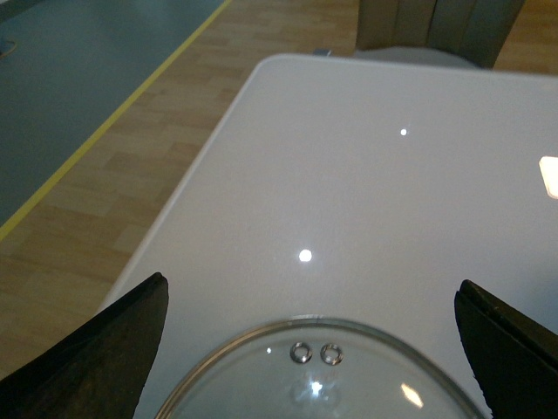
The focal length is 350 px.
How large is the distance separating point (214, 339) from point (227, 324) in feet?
0.052

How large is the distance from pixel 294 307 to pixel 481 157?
293mm

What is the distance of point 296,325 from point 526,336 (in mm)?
209

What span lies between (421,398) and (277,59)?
557 mm

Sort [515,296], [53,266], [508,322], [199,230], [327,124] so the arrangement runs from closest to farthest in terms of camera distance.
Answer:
[508,322] < [515,296] < [199,230] < [327,124] < [53,266]

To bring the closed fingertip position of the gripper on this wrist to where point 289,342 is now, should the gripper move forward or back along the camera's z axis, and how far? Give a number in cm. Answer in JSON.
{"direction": "forward", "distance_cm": 16.2}

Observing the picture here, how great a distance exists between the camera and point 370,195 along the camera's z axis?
1.226ft

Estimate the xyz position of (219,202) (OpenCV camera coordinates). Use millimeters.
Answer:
(-64, -13, 376)

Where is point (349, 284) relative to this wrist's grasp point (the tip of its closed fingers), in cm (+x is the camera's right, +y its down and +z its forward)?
(5.2, 3.8, 19.8)

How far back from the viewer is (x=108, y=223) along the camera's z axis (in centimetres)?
127.5

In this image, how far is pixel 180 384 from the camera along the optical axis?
24.4cm

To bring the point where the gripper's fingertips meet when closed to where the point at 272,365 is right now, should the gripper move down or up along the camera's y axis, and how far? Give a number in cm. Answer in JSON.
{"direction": "down", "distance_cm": 8.8}

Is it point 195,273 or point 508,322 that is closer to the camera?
point 508,322

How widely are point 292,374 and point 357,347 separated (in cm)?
5.2

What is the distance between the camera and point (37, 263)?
1177mm

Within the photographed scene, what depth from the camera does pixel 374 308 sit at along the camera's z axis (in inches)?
11.10

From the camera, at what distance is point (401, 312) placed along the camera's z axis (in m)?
0.278

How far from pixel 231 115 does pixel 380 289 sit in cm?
32.1

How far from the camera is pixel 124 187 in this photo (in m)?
1.395

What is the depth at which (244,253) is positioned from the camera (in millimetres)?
330

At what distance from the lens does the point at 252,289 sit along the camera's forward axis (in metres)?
0.302

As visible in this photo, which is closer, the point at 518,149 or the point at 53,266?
the point at 518,149

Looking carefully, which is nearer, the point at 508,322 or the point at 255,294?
the point at 508,322

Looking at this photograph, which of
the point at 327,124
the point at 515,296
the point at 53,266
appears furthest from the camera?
the point at 53,266

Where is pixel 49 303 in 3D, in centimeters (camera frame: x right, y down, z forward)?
(-71.4, 27.5, 107.4)

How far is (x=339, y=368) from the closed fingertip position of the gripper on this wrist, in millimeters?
176

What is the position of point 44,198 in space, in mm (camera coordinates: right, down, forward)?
(-937, -66, 1384)
